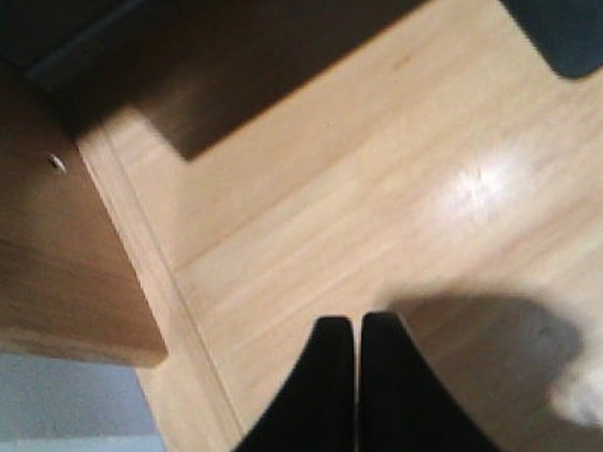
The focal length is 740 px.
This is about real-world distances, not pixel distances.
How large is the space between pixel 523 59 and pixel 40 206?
252 mm

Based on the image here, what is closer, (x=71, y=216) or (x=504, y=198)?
(x=504, y=198)

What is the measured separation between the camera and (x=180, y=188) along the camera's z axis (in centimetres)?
43.0

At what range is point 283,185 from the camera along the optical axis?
16.00 inches

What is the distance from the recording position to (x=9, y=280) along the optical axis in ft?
1.04

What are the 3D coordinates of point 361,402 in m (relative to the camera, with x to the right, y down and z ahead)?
(0.008, 0.023, 0.100)

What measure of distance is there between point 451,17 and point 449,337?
0.17 metres

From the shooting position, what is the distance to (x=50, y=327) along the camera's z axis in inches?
12.67

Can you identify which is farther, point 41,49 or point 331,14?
point 331,14

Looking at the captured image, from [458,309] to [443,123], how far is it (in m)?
0.10

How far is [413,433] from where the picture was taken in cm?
8.3

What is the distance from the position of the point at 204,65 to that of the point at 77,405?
8.35 inches

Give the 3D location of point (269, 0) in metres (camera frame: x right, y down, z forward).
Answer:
(-0.019, -0.134, 0.439)

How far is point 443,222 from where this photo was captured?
1.205 feet

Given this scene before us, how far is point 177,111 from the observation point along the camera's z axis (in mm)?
444

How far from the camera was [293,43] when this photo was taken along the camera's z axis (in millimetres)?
426

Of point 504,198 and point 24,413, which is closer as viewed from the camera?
point 504,198

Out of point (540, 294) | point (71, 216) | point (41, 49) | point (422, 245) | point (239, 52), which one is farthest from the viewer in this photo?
point (239, 52)

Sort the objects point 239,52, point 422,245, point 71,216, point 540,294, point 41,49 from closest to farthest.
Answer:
point 41,49
point 540,294
point 422,245
point 71,216
point 239,52

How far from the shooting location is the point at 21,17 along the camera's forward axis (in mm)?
252

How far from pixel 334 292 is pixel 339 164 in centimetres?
6.9

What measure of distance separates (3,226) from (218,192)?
0.390ft

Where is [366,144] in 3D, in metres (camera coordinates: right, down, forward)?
(0.034, -0.043, 0.394)
